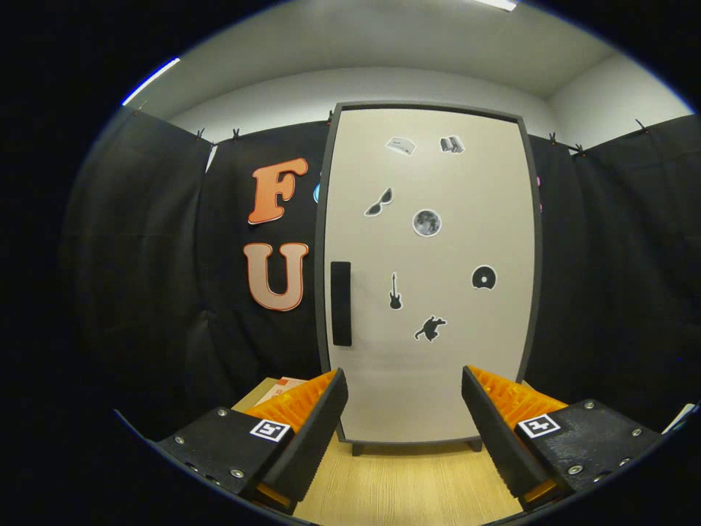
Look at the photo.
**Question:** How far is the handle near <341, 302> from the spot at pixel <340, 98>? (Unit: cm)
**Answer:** ~126.5 centimeters

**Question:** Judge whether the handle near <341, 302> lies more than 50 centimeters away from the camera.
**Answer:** no

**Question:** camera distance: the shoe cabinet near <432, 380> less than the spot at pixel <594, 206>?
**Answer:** yes

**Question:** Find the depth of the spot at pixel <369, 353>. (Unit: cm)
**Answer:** ~32.6 centimeters

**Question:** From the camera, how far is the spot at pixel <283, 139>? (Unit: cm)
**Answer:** ~92.3 centimeters

